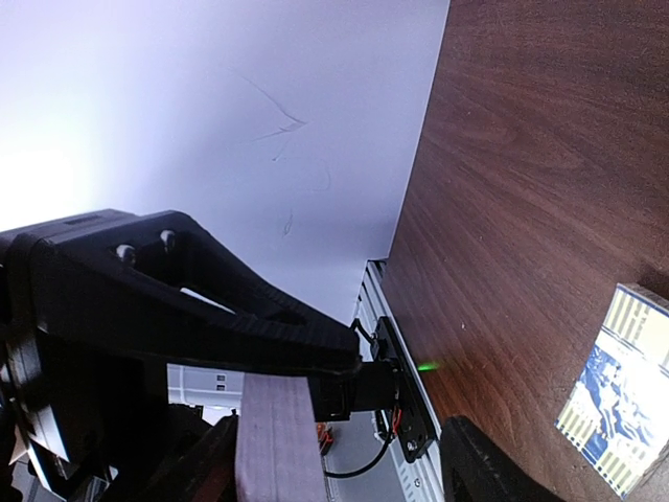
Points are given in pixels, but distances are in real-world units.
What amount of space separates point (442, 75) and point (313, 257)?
1.080 feet

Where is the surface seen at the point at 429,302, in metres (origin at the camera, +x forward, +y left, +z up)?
(0.376, -0.097, -0.059)

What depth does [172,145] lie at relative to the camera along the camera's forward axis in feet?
1.427

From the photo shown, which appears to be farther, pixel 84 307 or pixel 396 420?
pixel 396 420

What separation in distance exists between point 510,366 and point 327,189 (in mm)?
345

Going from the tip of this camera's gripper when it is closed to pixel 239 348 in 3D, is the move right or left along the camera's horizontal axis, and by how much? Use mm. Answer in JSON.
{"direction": "left", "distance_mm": 24}

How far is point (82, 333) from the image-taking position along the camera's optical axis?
0.065 meters

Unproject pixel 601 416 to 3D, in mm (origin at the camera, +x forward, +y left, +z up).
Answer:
(132, -133, -85)

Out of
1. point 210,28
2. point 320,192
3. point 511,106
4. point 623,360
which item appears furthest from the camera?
point 320,192

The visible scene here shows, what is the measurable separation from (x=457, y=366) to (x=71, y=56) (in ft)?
1.973

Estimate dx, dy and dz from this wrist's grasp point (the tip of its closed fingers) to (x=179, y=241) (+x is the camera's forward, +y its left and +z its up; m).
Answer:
(0.009, 0.051, 0.057)

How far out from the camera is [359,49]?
396 millimetres

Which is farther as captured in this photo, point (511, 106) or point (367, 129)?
point (367, 129)

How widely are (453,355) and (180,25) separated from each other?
490mm

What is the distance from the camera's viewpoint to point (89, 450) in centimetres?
8.0

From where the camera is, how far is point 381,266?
56.0cm

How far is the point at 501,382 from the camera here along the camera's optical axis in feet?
0.797

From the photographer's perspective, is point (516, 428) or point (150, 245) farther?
point (516, 428)

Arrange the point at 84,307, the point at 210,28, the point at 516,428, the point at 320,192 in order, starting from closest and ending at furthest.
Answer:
the point at 84,307 → the point at 516,428 → the point at 210,28 → the point at 320,192

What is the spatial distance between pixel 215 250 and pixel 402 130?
0.399m

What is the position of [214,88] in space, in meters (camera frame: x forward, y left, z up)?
(0.405, 0.160, 0.205)

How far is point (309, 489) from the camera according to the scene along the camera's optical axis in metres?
0.049

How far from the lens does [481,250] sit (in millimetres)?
289

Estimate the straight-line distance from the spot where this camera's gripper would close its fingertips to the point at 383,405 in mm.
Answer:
335

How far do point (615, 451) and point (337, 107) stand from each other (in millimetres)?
446

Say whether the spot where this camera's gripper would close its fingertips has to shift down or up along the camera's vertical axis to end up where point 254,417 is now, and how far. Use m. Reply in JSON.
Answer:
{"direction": "up", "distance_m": 0.021}

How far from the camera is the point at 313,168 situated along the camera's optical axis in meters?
0.479
